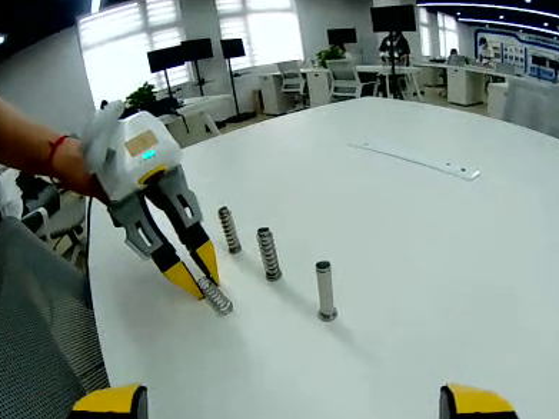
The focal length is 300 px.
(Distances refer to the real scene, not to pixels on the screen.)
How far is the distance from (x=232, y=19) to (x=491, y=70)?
14.777ft

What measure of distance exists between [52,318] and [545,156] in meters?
1.009

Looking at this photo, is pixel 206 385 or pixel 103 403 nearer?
pixel 103 403

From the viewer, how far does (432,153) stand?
575 mm

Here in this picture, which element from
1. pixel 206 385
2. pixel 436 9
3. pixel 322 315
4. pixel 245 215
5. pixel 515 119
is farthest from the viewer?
pixel 436 9

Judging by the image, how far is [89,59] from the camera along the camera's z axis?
11.229ft

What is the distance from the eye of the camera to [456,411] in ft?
0.222

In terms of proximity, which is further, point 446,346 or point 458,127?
point 458,127

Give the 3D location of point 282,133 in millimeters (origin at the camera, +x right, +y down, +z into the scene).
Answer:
(7, -220, 857)

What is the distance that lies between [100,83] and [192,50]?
1.457 meters

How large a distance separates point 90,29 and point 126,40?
2.136 feet

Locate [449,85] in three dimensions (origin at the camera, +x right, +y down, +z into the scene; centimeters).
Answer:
(303.5, -239.3, 457.1)

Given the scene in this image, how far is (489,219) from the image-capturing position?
343 mm

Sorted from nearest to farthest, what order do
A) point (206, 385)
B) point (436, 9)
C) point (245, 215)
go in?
point (206, 385)
point (245, 215)
point (436, 9)

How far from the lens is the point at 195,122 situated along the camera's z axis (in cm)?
288.4

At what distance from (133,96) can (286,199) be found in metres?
3.041

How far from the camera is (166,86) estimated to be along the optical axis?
4243mm

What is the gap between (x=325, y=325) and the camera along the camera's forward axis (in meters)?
0.248

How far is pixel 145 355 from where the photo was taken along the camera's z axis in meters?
0.244

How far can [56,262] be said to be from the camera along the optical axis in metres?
0.346

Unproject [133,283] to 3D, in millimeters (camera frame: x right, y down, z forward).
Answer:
(-189, 90, 348)

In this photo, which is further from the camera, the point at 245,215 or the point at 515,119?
the point at 515,119

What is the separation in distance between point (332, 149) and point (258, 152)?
0.184 m
